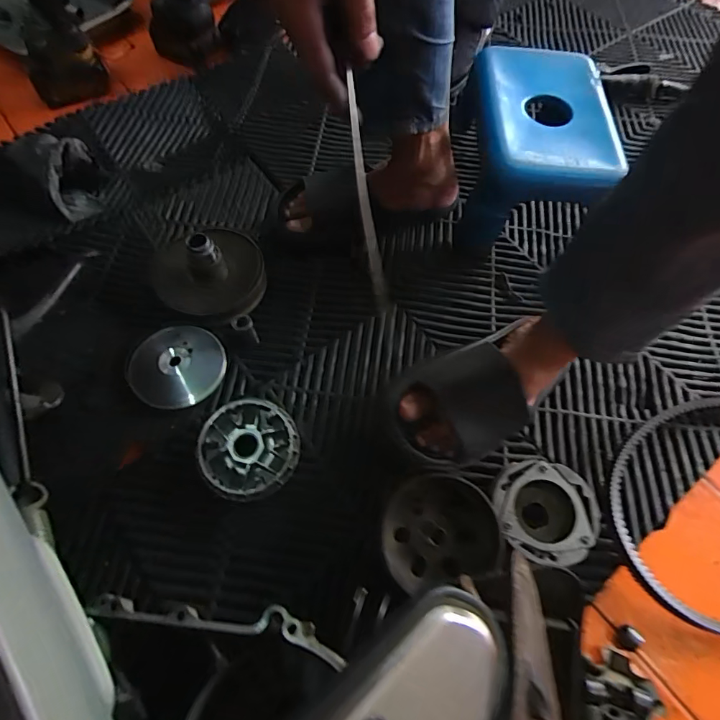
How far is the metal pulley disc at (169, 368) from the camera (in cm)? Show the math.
Endpoints: (125, 368), (226, 368)
Physical span ≈ 12.1 cm
Apparent span = 226 − 125 = 101 px
Focal length ≈ 450 px
Depth = focal length × physical span / apparent span = 450 × 12.1 / 101 = 53.9 cm
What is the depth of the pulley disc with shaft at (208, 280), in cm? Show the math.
Endpoints: (148, 274), (266, 274)
Physical span ≈ 15.0 cm
Apparent span = 266 − 148 = 118 px
Depth = focal length × physical span / apparent span = 450 × 15.0 / 118 = 57.2 cm
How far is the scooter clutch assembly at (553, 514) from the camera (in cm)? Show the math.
Endpoints: (495, 512), (600, 512)
Physical span ≈ 10.9 cm
Apparent span = 600 − 495 = 105 px
Depth = focal length × physical span / apparent span = 450 × 10.9 / 105 = 46.7 cm
